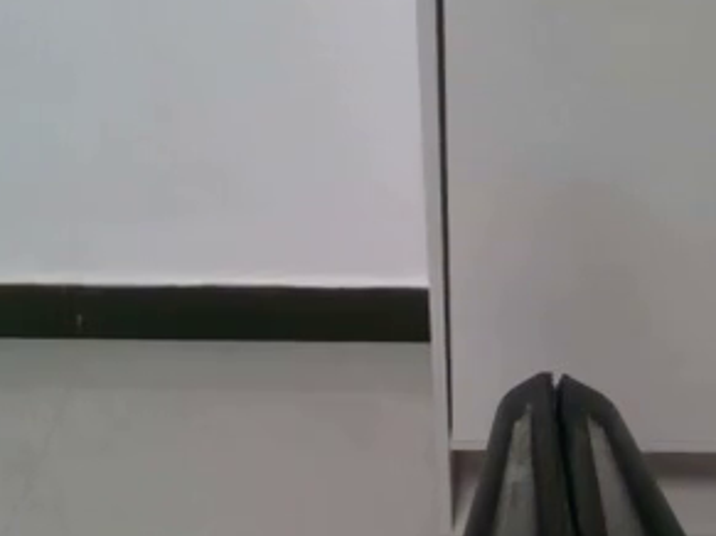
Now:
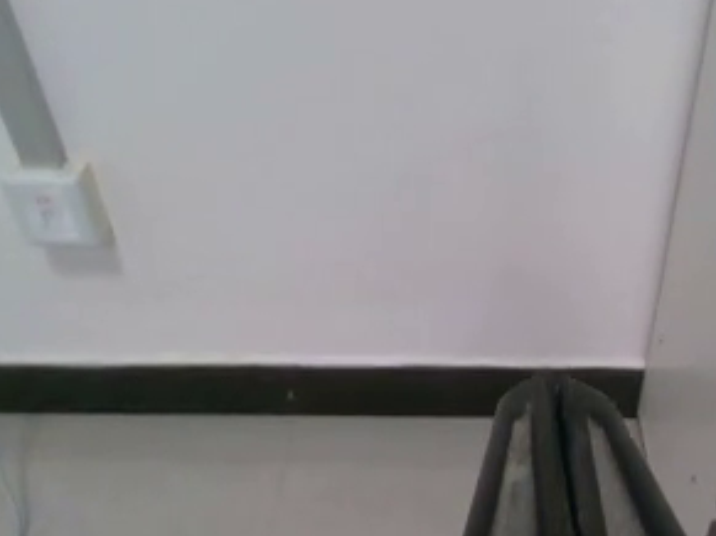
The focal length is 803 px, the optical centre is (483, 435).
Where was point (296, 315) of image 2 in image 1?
[54, 230]
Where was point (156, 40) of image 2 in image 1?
out of view
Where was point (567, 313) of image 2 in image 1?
[345, 228]
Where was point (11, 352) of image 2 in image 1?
out of view
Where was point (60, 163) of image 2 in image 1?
out of view
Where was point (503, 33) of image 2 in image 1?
out of view
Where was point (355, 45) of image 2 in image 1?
out of view
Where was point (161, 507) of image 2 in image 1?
out of view
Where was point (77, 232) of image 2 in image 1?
out of view
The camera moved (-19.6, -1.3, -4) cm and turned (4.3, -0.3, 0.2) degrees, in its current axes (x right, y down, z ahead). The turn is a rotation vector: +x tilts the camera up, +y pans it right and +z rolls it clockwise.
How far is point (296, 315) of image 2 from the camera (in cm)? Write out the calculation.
In image 1: (54, 230)
Lens distortion: small
With the camera's turn undone = (54, 230) rotated by (-4.3, 0.3, -0.2) degrees = (66, 295)
Parallax in x = 66 - 296 = -230 px
Pixels from centre = 66 - 483 = -417 px
Depth = (focal length * move right - pixels from centre * move ahead) / parallax = (803 * (-19.6) - (-417) * (-4)) / (-230) = (-15738.8 - 1668) / (-230) = -17406.8 / (-230) = 75.7 cm
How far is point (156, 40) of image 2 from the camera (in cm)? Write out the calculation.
In image 1: out of view, so can't triangulate
Depth: about 58.4 cm
